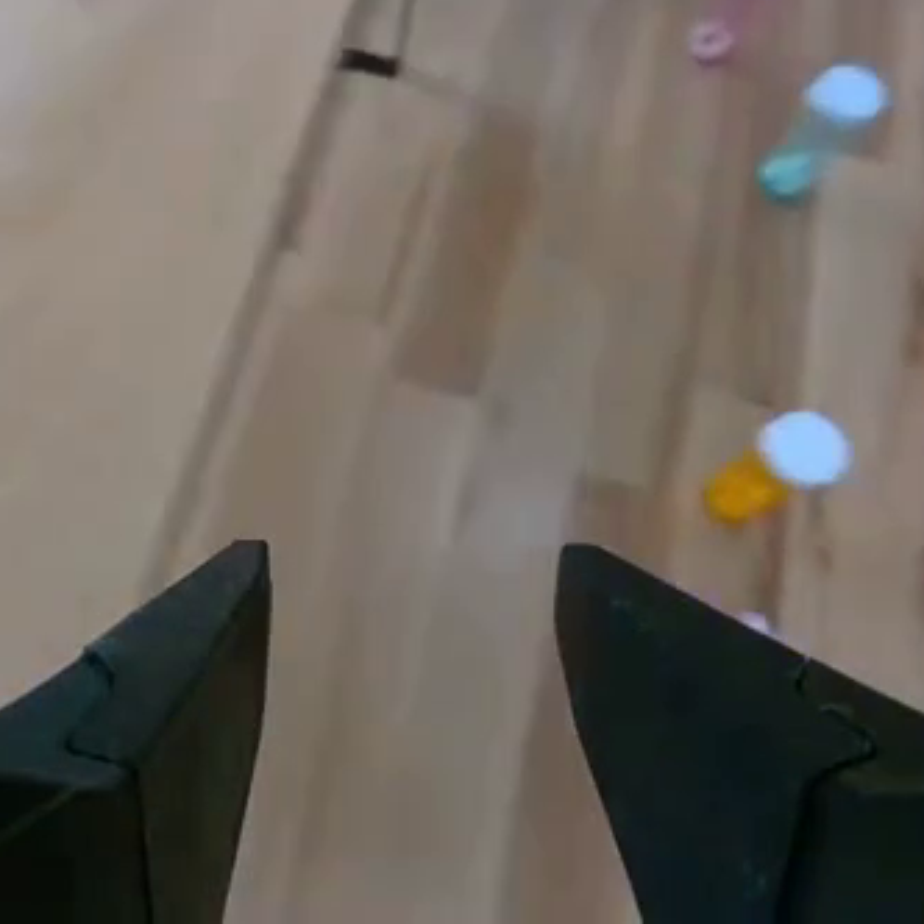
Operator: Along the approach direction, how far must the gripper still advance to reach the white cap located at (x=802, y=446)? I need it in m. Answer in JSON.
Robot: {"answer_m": 0.191}
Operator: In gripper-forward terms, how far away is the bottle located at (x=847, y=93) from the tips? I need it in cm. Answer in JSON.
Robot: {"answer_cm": 29.3}
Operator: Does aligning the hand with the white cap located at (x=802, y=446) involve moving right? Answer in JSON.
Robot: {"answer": true}
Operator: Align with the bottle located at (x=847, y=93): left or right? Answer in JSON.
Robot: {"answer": "right"}
